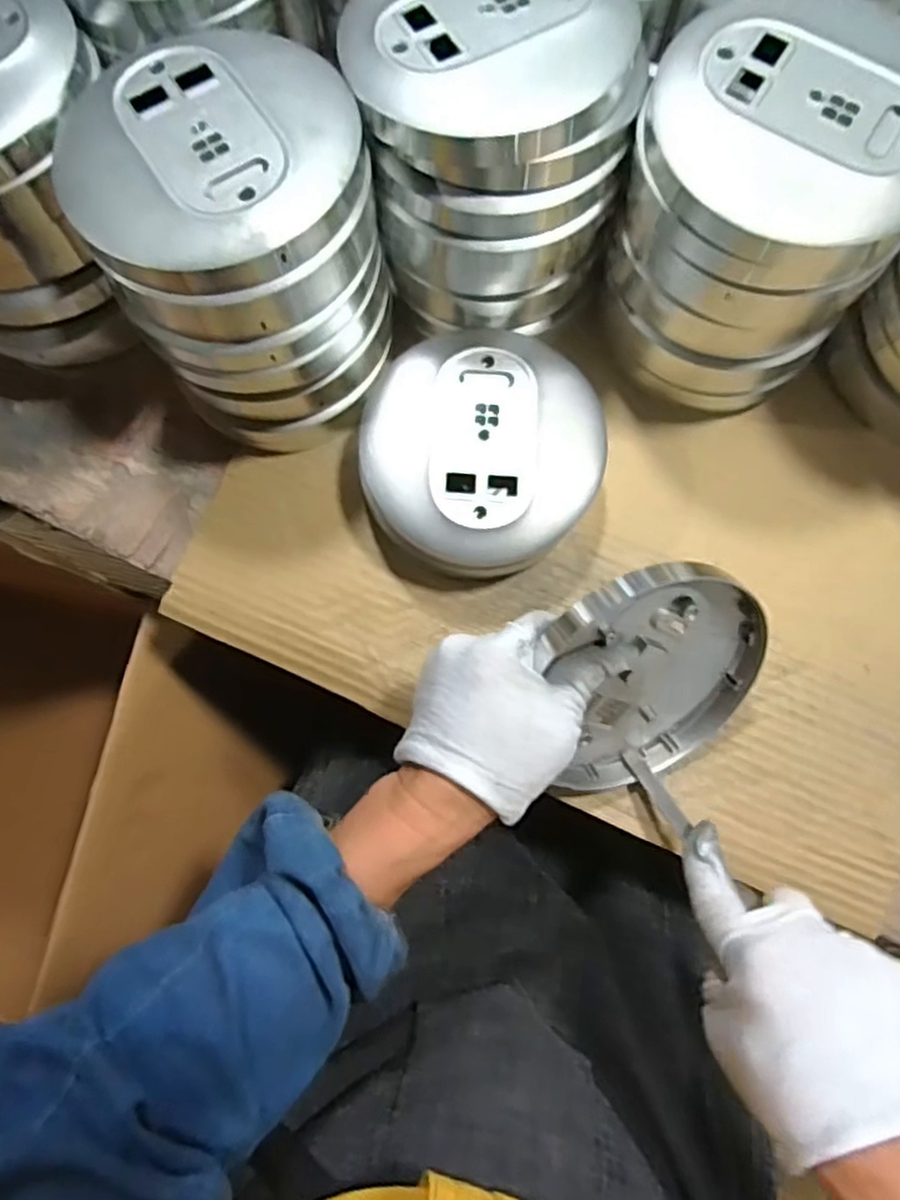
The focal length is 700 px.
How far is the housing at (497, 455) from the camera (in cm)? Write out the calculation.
Endpoints: (357, 455), (607, 455)
Actual size ≈ 14.6 cm
Size in the image = 607 − 357 = 250 px
Depth = focal length × actual size / size in the image = 700 × 14.6 / 250 = 40.9 cm
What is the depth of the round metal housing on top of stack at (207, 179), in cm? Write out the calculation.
Endpoints: (54, 157), (360, 157)
Actual size ≈ 13.8 cm
Size in the image = 360 − 54 = 306 px
Depth = focal length × actual size / size in the image = 700 × 13.8 / 306 = 31.6 cm
